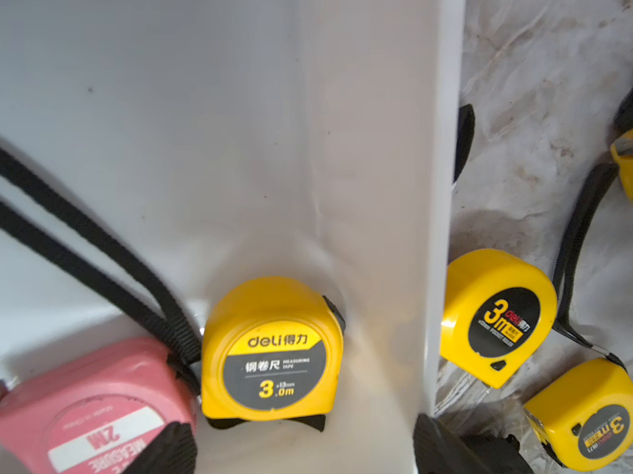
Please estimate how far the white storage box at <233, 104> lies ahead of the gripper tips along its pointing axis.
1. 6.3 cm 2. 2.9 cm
1. 6.3 cm
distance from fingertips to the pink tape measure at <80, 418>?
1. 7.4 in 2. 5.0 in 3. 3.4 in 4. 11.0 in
3. 3.4 in
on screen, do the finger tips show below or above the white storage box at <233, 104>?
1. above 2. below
2. below
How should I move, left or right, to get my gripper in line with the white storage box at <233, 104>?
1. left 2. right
1. left
